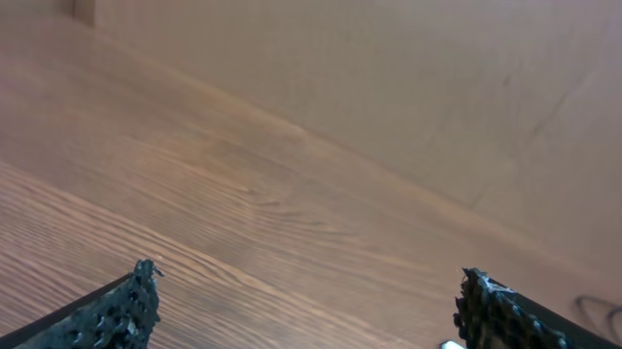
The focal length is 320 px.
point (97, 260) z distance from camera - 25.2cm
lens-to-point (416, 248) distance - 44.9cm
point (531, 169) depth from viewpoint - 59.7cm
sensor-to-point (90, 140) distance - 35.7cm
camera-to-point (274, 35) distance - 56.0cm
closer to camera (point (326, 74) vs point (62, 327)) - point (62, 327)
dist point (90, 140) to point (274, 35) - 34.2cm
